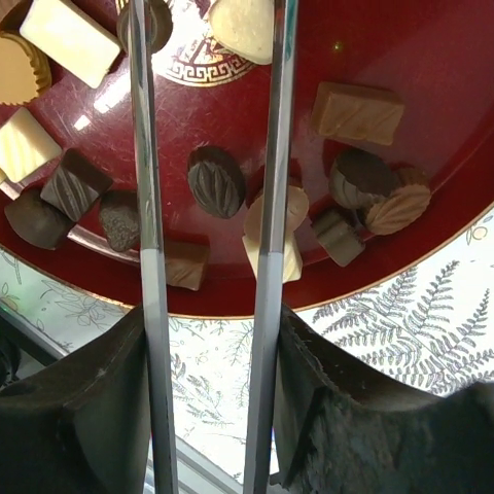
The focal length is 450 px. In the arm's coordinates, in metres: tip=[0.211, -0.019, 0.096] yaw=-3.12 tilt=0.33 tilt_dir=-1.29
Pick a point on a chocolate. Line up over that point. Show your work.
Chocolate: at (215, 177)
Spot straight below the gripper: (227, 207)
Error right in the picture: about -0.007 m
Error up in the picture: about 0.014 m
Picture right, in the arm's axes = (cos(yaw), sin(yaw)) = (cos(-3.12), sin(-3.12)) = (-1.000, -0.022)
Picture up, in the arm's axes = (-sin(yaw), cos(yaw)) = (0.022, -1.000)
Move = error right * picture right + error up * picture up = -0.007 * (-1.000, -0.022) + 0.014 * (0.022, -1.000) = (0.007, -0.014) m
Goal = tip + move = (0.211, -0.019) + (0.007, -0.014) = (0.218, -0.033) m
Length of the move = sqrt(0.007^2 + (-0.014)^2) = 0.016 m
Lined up already (within 0.02 m)? 0.016 < 0.02, so yes
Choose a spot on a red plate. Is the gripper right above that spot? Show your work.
Red plate: at (488, 64)
Spot straight below the gripper: (227, 207)
Error right in the picture: about 0.107 m
Error up in the picture: about 0.063 m
Picture right, in the arm's axes = (cos(yaw), sin(yaw)) = (cos(-3.12), sin(-3.12)) = (-1.000, -0.022)
Picture up, in the arm's axes = (-sin(yaw), cos(yaw)) = (0.022, -1.000)
Move = error right * picture right + error up * picture up = 0.107 * (-1.000, -0.022) + 0.063 * (0.022, -1.000) = (-0.106, -0.065) m
Goal = tip + move = (0.211, -0.019) + (-0.106, -0.065) = (0.105, -0.084) m
Length of the move = sqrt((-0.106)^2 + (-0.065)^2) = 0.124 m
Lined up (within 0.02 m)? 0.124 >= 0.02, so no
